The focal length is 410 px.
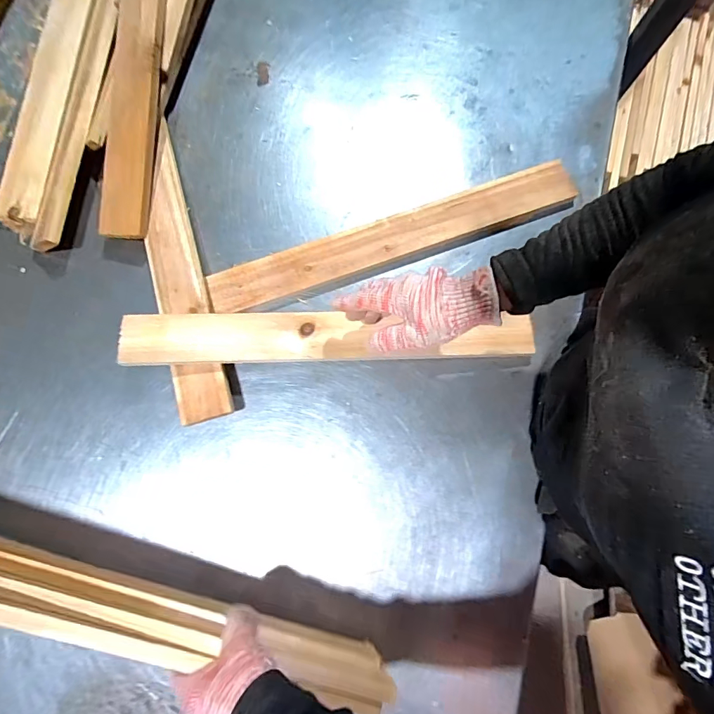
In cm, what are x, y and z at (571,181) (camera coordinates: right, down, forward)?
(29.4, -24.0, 56.6)

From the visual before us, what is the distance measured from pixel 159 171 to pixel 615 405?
595 mm

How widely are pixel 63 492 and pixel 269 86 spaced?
2.000 ft

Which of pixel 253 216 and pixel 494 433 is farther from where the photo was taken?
pixel 253 216

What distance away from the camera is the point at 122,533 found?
1.603 ft

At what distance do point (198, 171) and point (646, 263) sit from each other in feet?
1.824

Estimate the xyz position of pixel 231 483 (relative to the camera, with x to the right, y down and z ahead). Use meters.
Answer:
(-0.156, 0.158, 0.513)

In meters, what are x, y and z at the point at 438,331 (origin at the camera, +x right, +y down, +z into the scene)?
(0.078, -0.024, 0.393)

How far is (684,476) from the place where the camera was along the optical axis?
0.171 meters

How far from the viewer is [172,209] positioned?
53.9 cm

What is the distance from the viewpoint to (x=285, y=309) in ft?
1.766

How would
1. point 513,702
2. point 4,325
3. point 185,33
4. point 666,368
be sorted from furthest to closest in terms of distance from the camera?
point 185,33
point 4,325
point 513,702
point 666,368

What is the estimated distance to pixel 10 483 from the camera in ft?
1.594

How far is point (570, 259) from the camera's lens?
1.174 ft

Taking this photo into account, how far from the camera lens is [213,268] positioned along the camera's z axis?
0.557m

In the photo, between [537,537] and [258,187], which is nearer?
[537,537]

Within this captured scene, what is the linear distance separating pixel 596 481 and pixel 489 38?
26.79 inches

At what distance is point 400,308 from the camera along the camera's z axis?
0.399m

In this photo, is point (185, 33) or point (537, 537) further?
point (185, 33)

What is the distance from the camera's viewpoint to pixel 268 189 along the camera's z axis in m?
0.577

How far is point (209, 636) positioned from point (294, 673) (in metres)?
0.085

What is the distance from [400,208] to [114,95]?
40.1 cm

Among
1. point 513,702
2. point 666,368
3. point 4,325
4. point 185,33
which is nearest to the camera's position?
point 666,368
